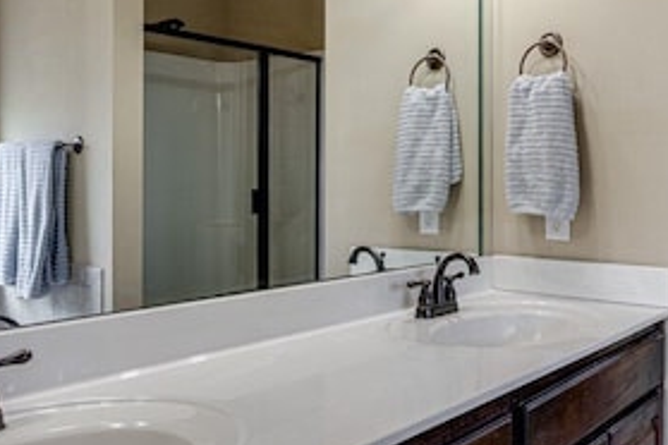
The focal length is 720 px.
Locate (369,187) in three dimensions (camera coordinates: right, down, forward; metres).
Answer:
(0.11, -0.10, 1.97)

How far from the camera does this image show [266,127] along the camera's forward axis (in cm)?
169

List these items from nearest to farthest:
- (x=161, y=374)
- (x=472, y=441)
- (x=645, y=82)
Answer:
(x=472, y=441) → (x=161, y=374) → (x=645, y=82)

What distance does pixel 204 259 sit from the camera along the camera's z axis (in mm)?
1534

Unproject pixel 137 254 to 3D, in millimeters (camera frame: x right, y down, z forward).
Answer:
(-353, 56, 1437)

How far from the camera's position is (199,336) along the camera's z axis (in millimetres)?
1480

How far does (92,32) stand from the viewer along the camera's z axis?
4.46 ft

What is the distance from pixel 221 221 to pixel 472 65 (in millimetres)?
994

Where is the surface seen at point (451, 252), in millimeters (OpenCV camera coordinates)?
(351, 87, 2101)

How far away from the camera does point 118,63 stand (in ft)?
4.59

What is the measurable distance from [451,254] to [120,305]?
0.95m

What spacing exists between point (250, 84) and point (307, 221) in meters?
0.35

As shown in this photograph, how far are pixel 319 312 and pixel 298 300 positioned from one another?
7 cm

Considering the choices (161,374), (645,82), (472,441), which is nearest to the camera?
(472,441)

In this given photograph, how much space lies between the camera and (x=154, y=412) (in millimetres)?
1138

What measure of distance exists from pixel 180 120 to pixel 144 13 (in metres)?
0.21

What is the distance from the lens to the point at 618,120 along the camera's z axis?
6.08ft

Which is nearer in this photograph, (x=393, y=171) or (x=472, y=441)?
(x=472, y=441)

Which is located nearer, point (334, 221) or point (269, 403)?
point (269, 403)

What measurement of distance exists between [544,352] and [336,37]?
0.97 metres

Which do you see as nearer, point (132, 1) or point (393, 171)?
point (132, 1)

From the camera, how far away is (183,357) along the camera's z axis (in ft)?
4.74

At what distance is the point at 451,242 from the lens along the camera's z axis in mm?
2111
